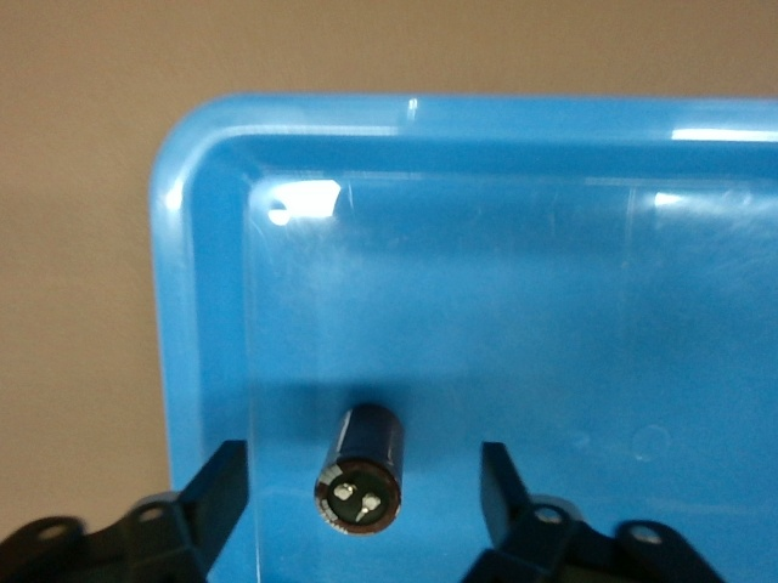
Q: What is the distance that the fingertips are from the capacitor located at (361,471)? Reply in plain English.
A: 14 millimetres away.
